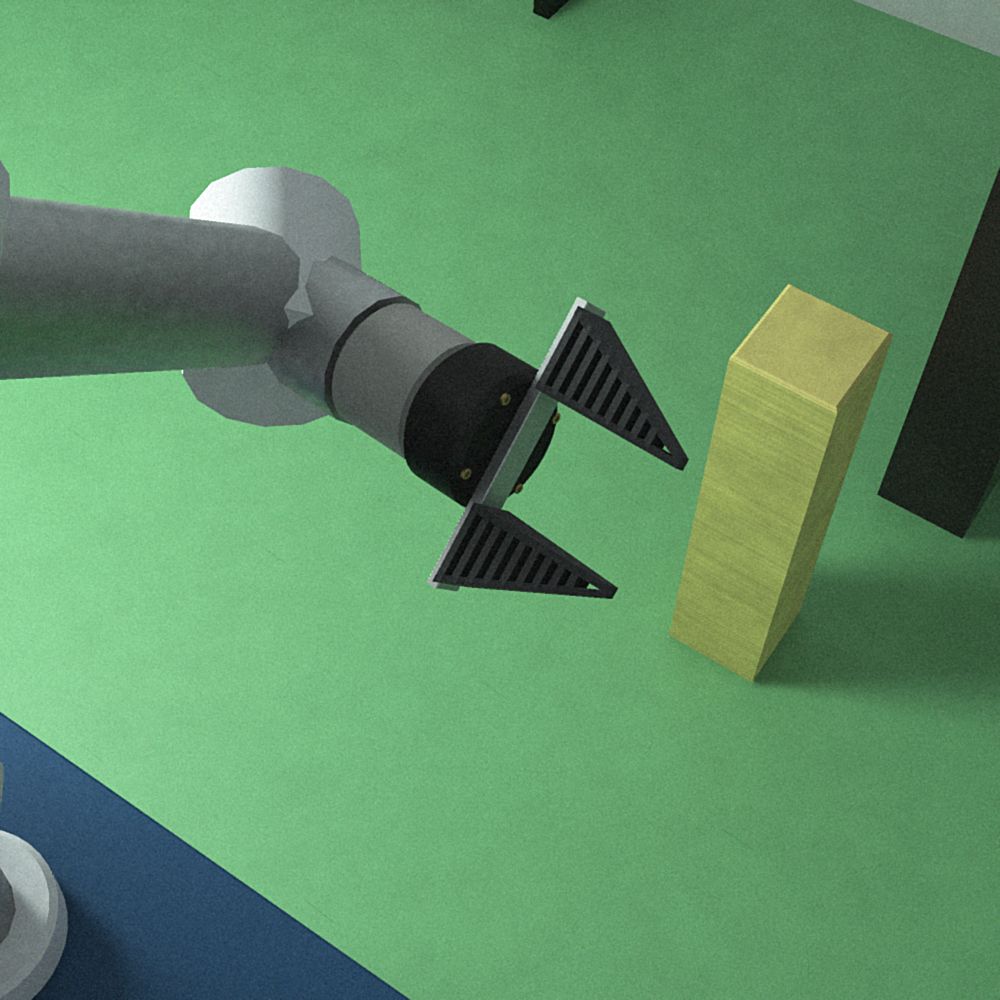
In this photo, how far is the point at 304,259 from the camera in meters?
0.691

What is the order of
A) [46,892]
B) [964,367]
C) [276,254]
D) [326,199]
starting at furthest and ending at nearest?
1. [964,367]
2. [46,892]
3. [326,199]
4. [276,254]

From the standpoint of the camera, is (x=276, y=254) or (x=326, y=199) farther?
(x=326, y=199)

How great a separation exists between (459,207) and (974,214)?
767mm

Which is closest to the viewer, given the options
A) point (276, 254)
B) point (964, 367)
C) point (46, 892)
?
point (276, 254)

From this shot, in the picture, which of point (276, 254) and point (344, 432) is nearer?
point (276, 254)

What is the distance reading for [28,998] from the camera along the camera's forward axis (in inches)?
33.95

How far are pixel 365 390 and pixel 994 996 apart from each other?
50.38 inches

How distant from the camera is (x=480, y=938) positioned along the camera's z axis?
5.484ft

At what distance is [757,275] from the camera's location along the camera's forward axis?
2252mm

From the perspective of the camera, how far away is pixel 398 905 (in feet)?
5.546

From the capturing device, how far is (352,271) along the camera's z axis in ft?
2.274

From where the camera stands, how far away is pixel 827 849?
68.52 inches

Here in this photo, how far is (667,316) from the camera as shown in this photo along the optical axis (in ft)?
7.221

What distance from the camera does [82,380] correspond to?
210.7 cm

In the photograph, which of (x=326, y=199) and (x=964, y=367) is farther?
(x=964, y=367)

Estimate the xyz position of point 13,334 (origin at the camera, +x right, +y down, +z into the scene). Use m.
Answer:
(-0.154, -0.053, 0.498)

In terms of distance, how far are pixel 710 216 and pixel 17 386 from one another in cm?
101.8

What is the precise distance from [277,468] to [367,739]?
0.411 meters

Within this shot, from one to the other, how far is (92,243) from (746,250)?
1834mm

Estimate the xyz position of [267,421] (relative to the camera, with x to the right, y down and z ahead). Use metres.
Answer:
(-0.108, -0.037, 0.730)

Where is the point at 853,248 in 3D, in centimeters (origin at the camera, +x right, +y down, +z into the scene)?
(51.6, -36.7, 228.8)

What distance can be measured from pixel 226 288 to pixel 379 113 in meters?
1.889
